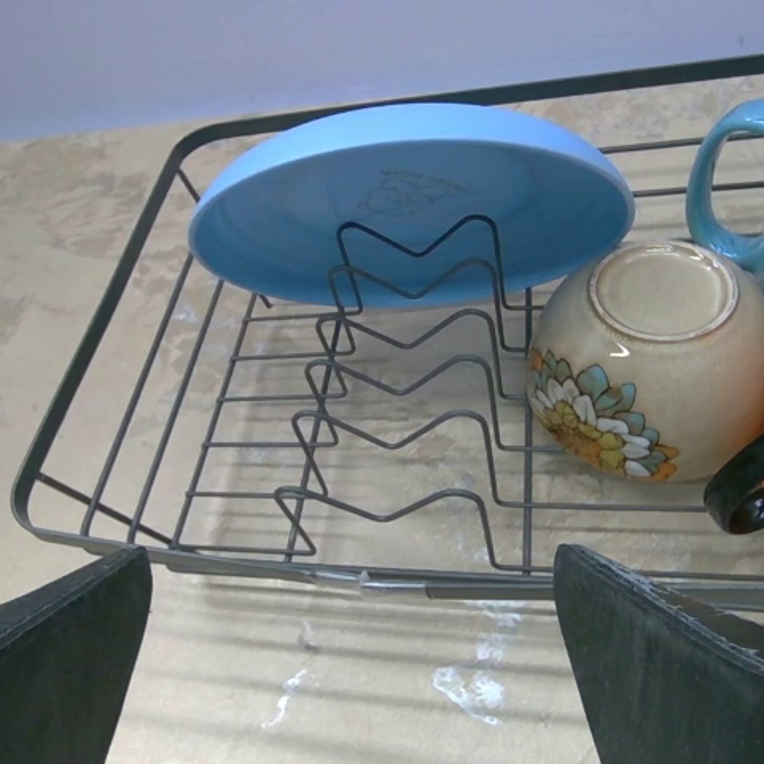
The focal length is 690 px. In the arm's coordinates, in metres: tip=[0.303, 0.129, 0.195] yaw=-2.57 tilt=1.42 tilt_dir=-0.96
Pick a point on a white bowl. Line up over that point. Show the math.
White bowl: at (659, 350)
Where the gripper would land: (463, 746)
Error right in the image ≈ 0.103 m
Error up in the image ≈ 0.119 m
Image right, in the arm's axes = (cos(yaw), sin(yaw)) = (cos(-2.57), sin(-2.57)) = (-0.841, -0.541)
Image up, in the arm's axes = (-sin(yaw), cos(yaw)) = (0.541, -0.841)
Move = error right * image right + error up * image up = 0.103 * (-0.841, -0.541) + 0.119 * (0.541, -0.841) = (-0.022, -0.156) m
New position = tip + move = (0.303, 0.129) + (-0.022, -0.156) = (0.281, -0.027) m
Distance to move = sqrt((-0.022)^2 + (-0.156)^2) = 0.158 m
Lined up before the move (within 0.02 m)? 0.158 >= 0.02, so no
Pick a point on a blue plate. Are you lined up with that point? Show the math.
Blue plate: at (411, 191)
Where the gripper would land: (463, 746)
Error right in the image ≈ 0.015 m, after correcting for the viewing angle (in raw pixels, the point is left of the landing spot)
Error up in the image ≈ 0.210 m
Image right, in the arm's axes = (cos(yaw), sin(yaw)) = (cos(-2.57), sin(-2.57)) = (-0.841, -0.541)
Image up, in the arm's axes = (-sin(yaw), cos(yaw)) = (0.541, -0.841)
Move = error right * image right + error up * image up = 0.015 * (-0.841, -0.541) + 0.210 * (0.541, -0.841) = (0.101, -0.185) m
New position = tip + move = (0.303, 0.129) + (0.101, -0.185) = (0.404, -0.056) m
Distance to move = sqrt(0.101^2 + (-0.185)^2) = 0.211 m
Lined up (within 0.02 m)? 0.211 >= 0.02, so no
